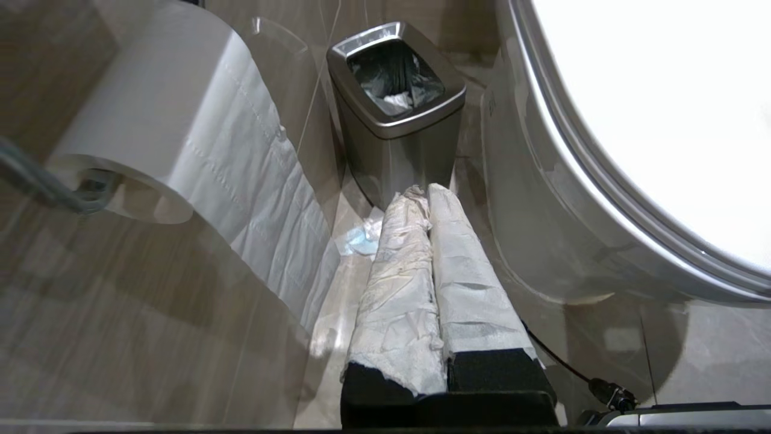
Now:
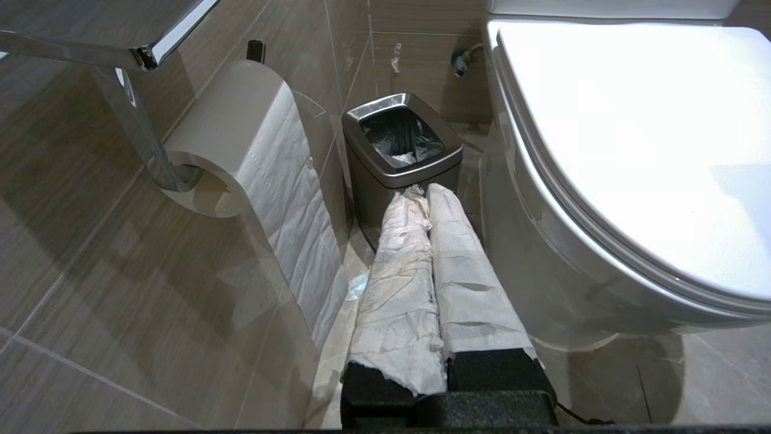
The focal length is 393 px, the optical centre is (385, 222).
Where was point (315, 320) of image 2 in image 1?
[302, 305]
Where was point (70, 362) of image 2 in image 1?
out of view
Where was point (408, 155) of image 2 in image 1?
[404, 96]
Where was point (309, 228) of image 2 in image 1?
[287, 211]
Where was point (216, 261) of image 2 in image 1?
[181, 250]
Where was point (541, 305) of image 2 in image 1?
[546, 261]
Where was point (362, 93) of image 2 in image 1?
[349, 19]
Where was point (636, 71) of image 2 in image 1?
out of view
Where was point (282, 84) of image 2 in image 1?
[231, 37]
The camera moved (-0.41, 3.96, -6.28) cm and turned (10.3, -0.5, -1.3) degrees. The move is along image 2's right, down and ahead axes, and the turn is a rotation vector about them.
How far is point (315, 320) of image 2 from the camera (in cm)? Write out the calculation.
In image 1: (302, 305)
Lens distortion: small
With the camera's turn undone = (302, 305) rotated by (-10.3, 0.5, 1.3) degrees = (298, 380)
Parallax in y = 380 − 320 = 60 px
Pixels from centre = 380 − 222 = 158 px
Depth = (focal length × move down − pixels from centre × move ahead) / parallax = (393 × 3.96 − 158 × (-6.28)) / 60 = (1556.28 − (-992.24)) / 60 = 2548.52 / 60 = 42.5 cm
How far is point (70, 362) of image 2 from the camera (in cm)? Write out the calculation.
In image 1: out of view, so can't triangulate
Depth by eye ≈ 23.4 cm
